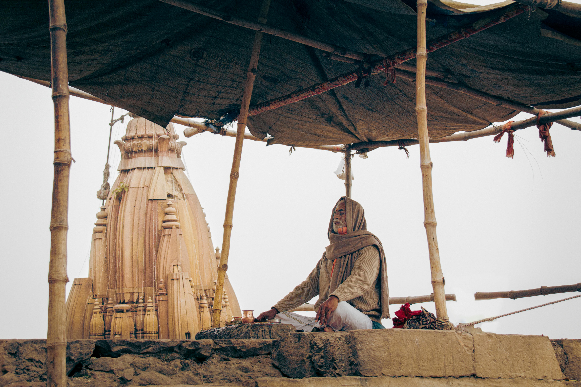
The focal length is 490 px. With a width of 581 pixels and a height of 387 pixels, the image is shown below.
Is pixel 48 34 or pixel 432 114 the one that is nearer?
pixel 48 34

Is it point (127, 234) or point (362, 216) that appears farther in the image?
point (127, 234)

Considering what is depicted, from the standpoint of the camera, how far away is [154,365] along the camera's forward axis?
2.63 m

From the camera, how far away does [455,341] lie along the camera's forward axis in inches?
107

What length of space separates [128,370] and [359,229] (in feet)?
7.60

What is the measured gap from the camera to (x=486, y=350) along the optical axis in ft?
9.06

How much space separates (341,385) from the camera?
8.17 feet

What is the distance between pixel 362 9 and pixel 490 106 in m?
2.20

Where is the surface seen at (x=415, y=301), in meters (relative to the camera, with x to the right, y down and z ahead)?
(2.00, 1.72, 7.85)

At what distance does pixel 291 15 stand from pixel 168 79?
1.45 metres

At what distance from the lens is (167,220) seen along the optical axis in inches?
446

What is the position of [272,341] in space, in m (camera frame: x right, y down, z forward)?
(-0.10, 0.84, 2.78)

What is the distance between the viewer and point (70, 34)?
4.20m

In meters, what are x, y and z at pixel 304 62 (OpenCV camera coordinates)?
(0.15, -1.40, 5.25)

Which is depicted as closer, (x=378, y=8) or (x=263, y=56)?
(x=378, y=8)

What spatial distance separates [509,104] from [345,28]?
2154 millimetres

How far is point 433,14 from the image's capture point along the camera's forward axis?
4.08 m

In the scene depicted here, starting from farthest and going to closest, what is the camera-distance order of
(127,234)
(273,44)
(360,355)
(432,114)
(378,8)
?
(127,234)
(432,114)
(273,44)
(378,8)
(360,355)

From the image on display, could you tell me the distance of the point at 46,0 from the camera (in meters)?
3.79

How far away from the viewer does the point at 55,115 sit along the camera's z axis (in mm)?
2579

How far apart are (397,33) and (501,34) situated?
0.89 metres

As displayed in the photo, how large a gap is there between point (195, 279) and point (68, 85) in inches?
339

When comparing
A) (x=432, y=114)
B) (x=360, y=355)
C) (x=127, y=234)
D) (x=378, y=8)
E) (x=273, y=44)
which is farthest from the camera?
(x=127, y=234)
